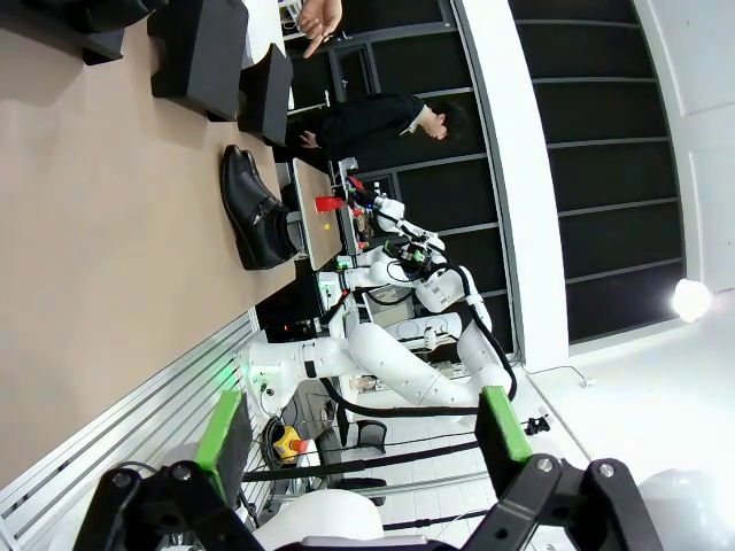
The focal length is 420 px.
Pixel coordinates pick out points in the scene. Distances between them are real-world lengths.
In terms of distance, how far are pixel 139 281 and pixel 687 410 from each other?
373.0 cm

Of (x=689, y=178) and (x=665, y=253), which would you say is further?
(x=665, y=253)

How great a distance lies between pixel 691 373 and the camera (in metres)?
3.01

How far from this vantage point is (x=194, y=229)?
65.4cm

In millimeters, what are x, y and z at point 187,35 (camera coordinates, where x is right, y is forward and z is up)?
(-277, 523, 382)

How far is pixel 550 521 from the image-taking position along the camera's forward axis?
4.03 inches

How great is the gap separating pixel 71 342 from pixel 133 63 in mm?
415

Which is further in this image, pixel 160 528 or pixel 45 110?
pixel 45 110

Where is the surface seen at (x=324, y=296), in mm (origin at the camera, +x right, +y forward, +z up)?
(-225, 2200, -79)

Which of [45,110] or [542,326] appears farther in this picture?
[542,326]

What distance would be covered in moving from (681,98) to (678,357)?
278.6 centimetres

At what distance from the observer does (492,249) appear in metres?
4.56

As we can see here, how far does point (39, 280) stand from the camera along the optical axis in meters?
0.30

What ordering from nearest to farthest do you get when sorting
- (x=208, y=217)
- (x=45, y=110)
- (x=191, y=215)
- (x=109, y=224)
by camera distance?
1. (x=45, y=110)
2. (x=109, y=224)
3. (x=191, y=215)
4. (x=208, y=217)

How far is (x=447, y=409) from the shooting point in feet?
3.28

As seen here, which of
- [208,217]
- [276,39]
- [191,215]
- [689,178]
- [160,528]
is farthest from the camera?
[689,178]

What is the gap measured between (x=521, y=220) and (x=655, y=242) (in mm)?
1741

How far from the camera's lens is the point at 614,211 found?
13.310ft

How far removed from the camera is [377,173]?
14.986ft

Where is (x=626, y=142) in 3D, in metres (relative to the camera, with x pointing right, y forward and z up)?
(2.940, 3.897, 1.574)

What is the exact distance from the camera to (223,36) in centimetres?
61.9

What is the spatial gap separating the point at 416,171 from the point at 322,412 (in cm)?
282.3

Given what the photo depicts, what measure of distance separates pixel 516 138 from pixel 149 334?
14.148 feet
